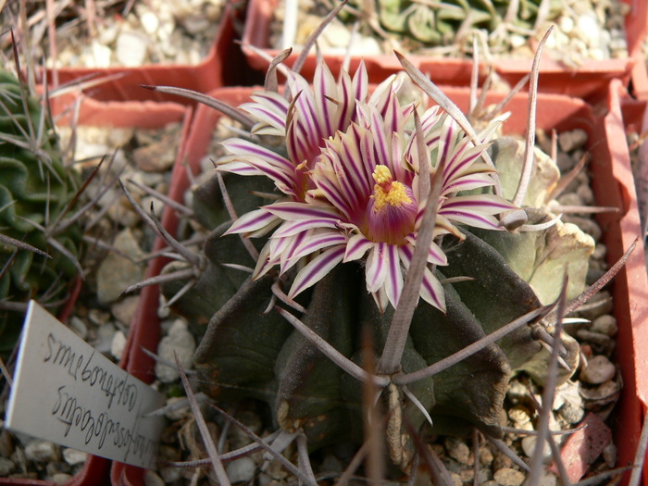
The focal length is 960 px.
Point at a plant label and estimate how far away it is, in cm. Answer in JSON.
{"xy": [81, 395], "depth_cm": 13.9}
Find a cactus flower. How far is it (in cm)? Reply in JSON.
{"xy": [378, 203], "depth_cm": 13.2}
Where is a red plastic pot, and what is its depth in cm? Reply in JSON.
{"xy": [611, 225], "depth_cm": 18.4}
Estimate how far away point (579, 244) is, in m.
0.15
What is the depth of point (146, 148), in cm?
21.4
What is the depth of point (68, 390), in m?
0.14
